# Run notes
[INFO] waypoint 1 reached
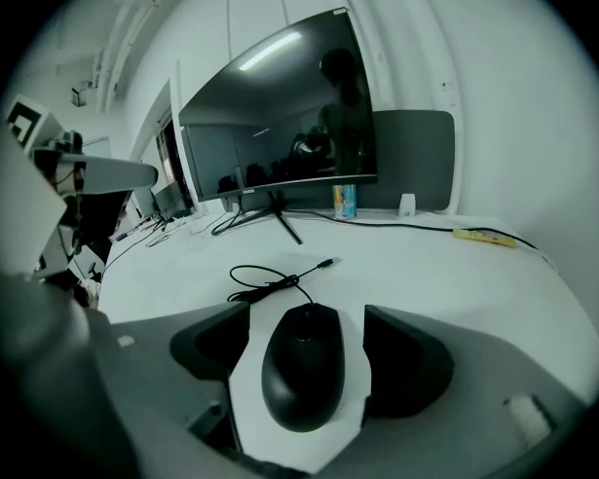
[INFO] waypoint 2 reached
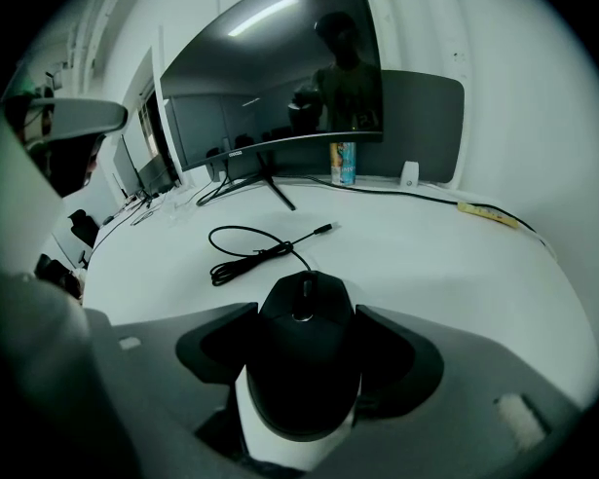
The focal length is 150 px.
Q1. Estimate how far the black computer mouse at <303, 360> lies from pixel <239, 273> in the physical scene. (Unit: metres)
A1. 0.118 m

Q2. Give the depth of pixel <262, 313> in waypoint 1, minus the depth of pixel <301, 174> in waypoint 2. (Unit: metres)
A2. -0.225 m

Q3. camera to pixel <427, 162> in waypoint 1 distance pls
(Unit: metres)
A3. 0.239 m

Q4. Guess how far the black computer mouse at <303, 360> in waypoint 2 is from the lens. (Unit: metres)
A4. 0.069 m

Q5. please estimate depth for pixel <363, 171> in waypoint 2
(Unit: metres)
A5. 0.322 m

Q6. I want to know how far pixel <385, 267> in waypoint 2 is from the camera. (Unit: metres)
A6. 0.139 m

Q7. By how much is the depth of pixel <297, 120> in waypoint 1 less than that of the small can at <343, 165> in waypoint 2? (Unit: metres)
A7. 0.049 m

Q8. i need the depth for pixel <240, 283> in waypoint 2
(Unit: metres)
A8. 0.152 m

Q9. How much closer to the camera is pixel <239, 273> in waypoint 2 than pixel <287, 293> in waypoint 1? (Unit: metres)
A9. 0.031 m

